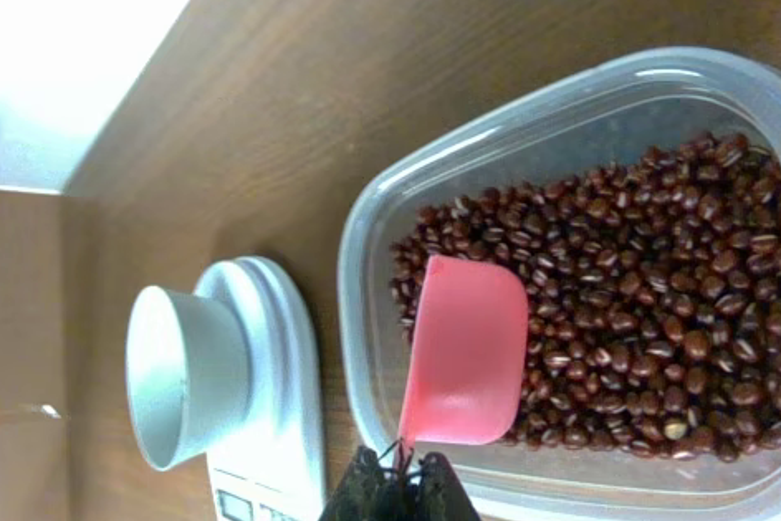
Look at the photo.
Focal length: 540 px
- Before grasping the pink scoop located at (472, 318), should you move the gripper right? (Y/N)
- Y
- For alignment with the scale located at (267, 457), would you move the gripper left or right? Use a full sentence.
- Compared with the jaws, the scale located at (267, 457) is off to the left.
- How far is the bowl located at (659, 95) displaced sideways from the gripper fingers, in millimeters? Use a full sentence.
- Lining my fingers up with the bowl located at (659, 95) takes a sideways move of 60 mm right.
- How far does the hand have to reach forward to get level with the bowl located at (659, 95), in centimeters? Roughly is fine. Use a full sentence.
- The fingertips would come level with the bowl located at (659, 95) after a forward move of 6 cm.
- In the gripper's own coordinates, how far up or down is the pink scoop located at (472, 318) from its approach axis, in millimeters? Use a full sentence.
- In gripper coordinates, the vertical correction needed to align with the pink scoop located at (472, 318) is 20 mm up.
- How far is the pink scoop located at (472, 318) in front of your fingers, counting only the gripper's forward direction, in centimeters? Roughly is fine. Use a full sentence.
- The pink scoop located at (472, 318) lies ahead of the gripper tips, along the gripper axis, by 2 cm.
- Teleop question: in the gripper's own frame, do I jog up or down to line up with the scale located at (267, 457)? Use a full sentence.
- To aim directly at the scale located at (267, 457), the end effector must shift, in its own frame, down.
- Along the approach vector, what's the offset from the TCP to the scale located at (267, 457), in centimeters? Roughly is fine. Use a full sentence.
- The axial distance from the jaws to the scale located at (267, 457) is 21 cm.
